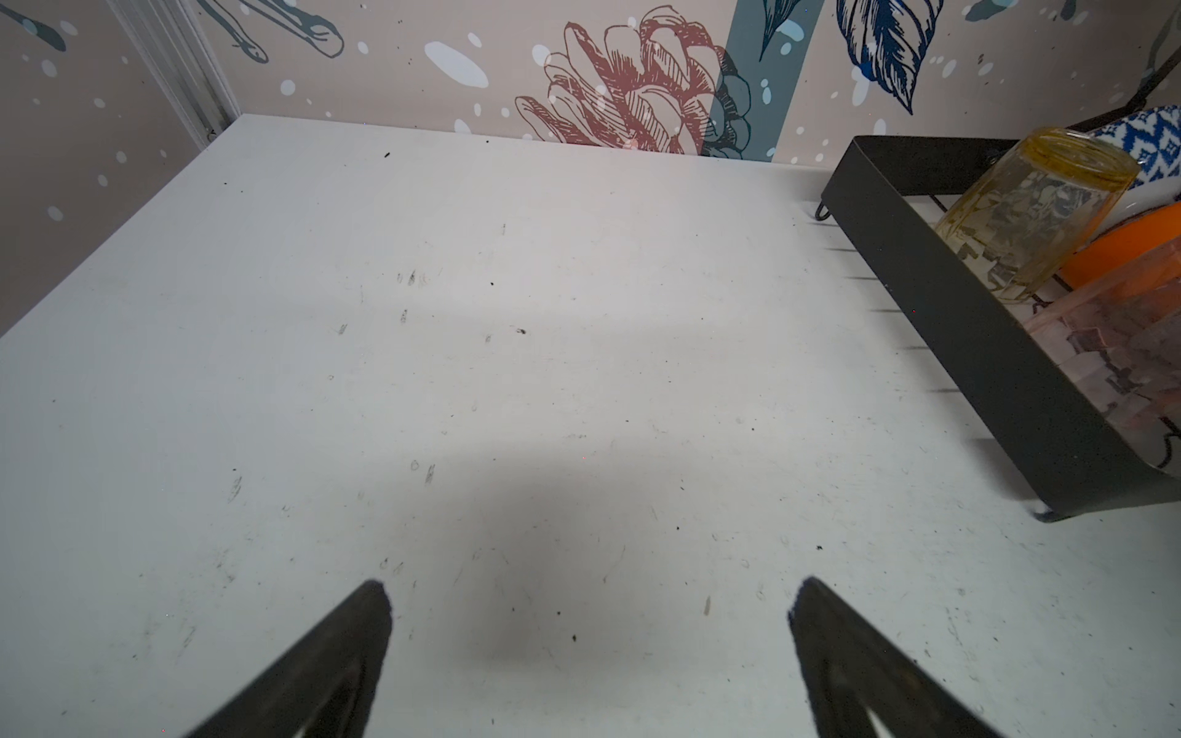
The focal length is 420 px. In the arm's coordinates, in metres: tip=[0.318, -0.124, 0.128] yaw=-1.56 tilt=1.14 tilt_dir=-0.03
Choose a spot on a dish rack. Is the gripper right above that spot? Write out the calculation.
Dish rack: at (997, 371)
Where the gripper would land: (559, 658)
Error right in the picture ≈ 0.268 m
Error up in the picture ≈ 0.135 m
Picture right, in the arm's axes = (cos(yaw), sin(yaw)) = (cos(-1.56), sin(-1.56)) = (0.011, -1.000)
Picture up, in the arm's axes = (-sin(yaw), cos(yaw)) = (1.000, 0.011)
Move = error right × picture right + error up × picture up = 0.268 × (0.011, -1.000) + 0.135 × (1.000, 0.011) = (0.138, -0.267) m
New position = tip + move = (0.318, -0.124) + (0.138, -0.267) = (0.456, -0.391) m
Distance to move = √(0.138² + (-0.267)²) = 0.301 m
Lined up (within 0.02 m)? 0.301 ≥ 0.02, so no
